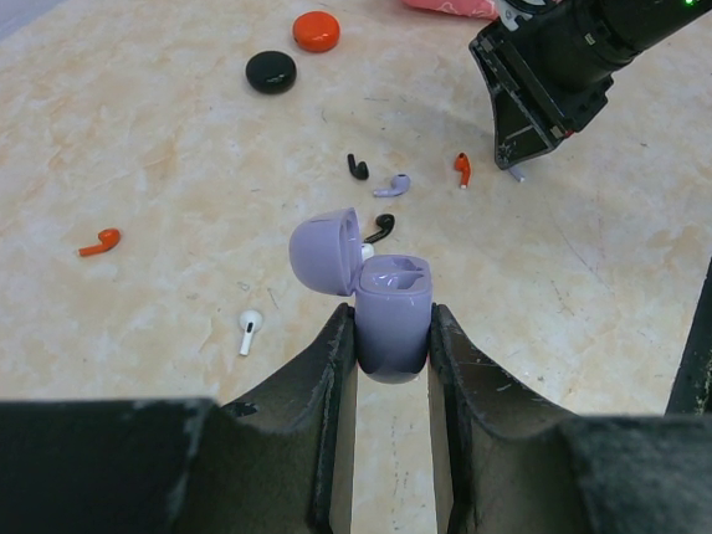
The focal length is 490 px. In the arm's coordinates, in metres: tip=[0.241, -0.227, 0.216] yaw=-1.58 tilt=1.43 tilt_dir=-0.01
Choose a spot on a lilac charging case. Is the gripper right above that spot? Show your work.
Lilac charging case: at (395, 296)
Spot straight below the gripper: (395, 317)
Error right in the picture ~ 0.000 m
Error up in the picture ~ -0.009 m, ignoring height (the point only appears above the landing spot because of the viewpoint)
Picture right, in the arm's axes = (cos(yaw), sin(yaw)) = (cos(-1.58), sin(-1.58)) = (-0.009, -1.000)
Picture up, in the arm's axes = (-sin(yaw), cos(yaw)) = (1.000, -0.009)
Move = error right * picture right + error up * picture up = 0.000 * (-0.009, -1.000) + (-0.009) * (1.000, -0.009) = (-0.009, 0.000) m
Target = tip + move = (0.241, -0.227) + (-0.009, 0.000) = (0.232, -0.227) m
Distance to move = sqrt((-0.009)**2 + 0.000**2) = 0.009 m
Lined up (within 0.02 m)? 0.009 < 0.02, so yes
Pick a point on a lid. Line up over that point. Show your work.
Lid: at (326, 251)
Spot straight below the gripper: (395, 317)
Error right in the picture ~ -0.017 m
Error up in the picture ~ 0.001 m
Picture right, in the arm's axes = (cos(yaw), sin(yaw)) = (cos(-1.58), sin(-1.58)) = (-0.009, -1.000)
Picture up, in the arm's axes = (-sin(yaw), cos(yaw)) = (1.000, -0.009)
Move = error right * picture right + error up * picture up = -0.017 * (-0.009, -1.000) + 0.001 * (1.000, -0.009) = (0.001, 0.017) m
Target = tip + move = (0.241, -0.227) + (0.001, 0.017) = (0.242, -0.210) m
Distance to move = sqrt(0.001**2 + 0.017**2) = 0.017 m
Lined up to begin with (within 0.02 m)? 0.017 < 0.02, so yes
